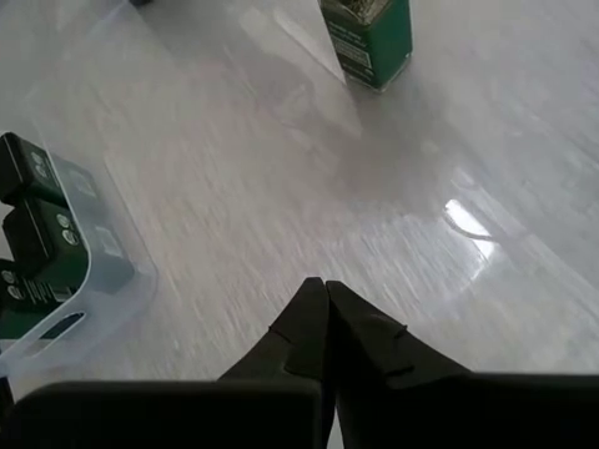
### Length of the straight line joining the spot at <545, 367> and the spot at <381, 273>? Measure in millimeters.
108 millimeters

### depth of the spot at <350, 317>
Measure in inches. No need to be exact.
3 inches

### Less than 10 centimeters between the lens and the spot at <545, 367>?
nope

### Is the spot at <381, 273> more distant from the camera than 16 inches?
nope

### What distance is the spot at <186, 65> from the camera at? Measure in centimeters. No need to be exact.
40 centimeters

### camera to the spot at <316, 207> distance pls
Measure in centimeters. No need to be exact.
31 centimeters

